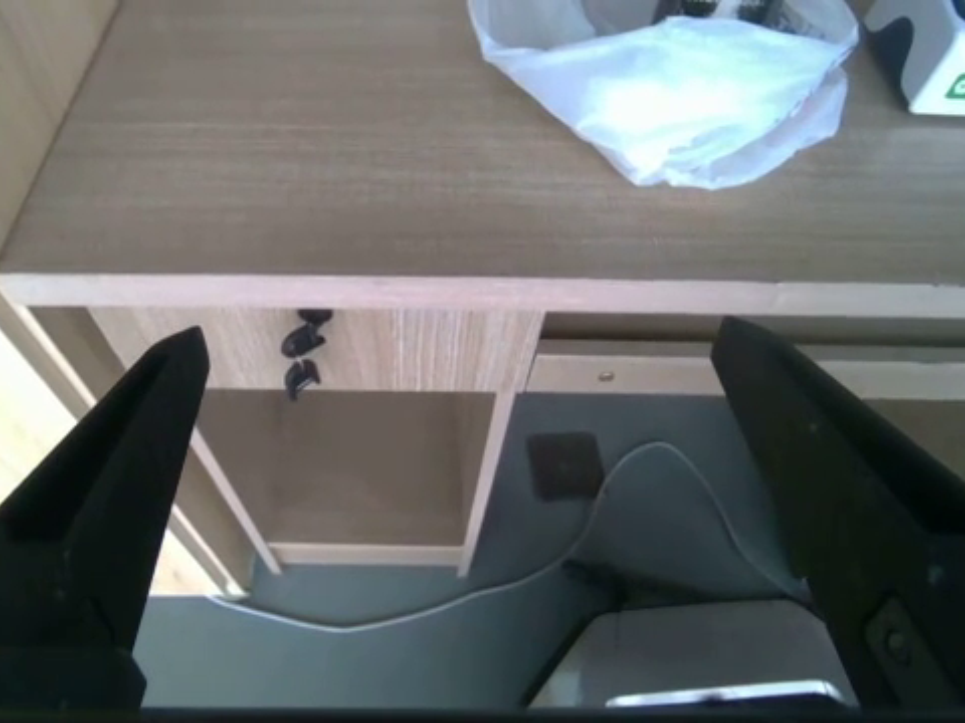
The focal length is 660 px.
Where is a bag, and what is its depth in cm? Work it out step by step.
Location: (698, 97)
Endpoints: (529, 94), (845, 94)
Size in pixels = 845 - 529 = 316 px
True size: about 18.1 cm
Depth = focal length * true size / size in pixels = 660 * 18.1 / 316 = 37.8 cm
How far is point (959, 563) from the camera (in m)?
0.075
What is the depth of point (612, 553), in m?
0.908
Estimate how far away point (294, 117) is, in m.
0.418
